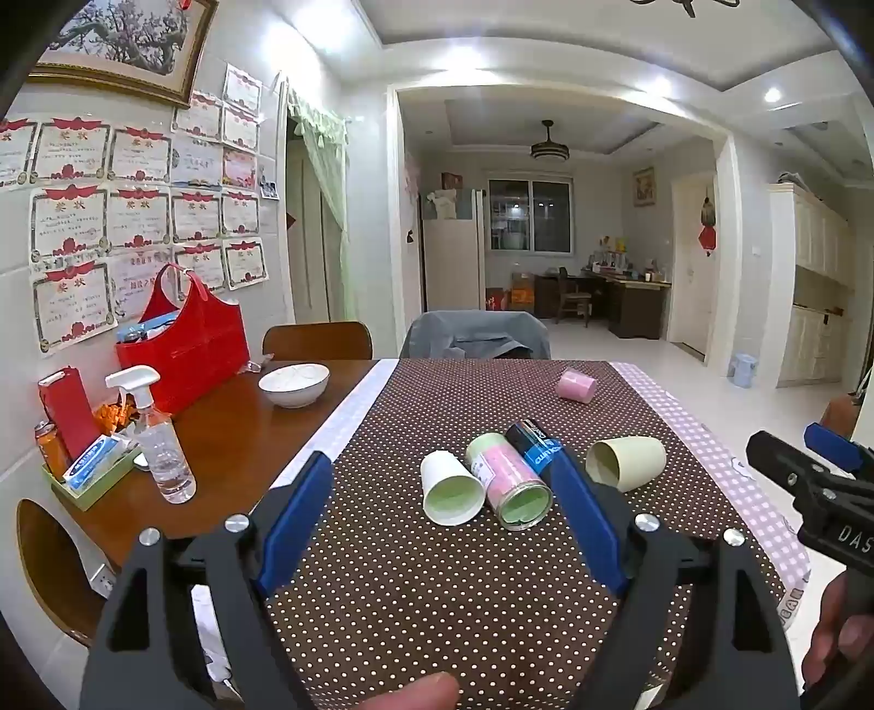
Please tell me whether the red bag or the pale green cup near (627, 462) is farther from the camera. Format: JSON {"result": "red bag"}
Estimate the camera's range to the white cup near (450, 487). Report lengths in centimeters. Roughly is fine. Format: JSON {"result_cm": 38}
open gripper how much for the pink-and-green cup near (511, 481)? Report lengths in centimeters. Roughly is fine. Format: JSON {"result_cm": 6}
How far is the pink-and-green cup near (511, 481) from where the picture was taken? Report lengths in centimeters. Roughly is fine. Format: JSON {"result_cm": 35}
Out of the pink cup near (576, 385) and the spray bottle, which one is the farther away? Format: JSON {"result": "pink cup"}
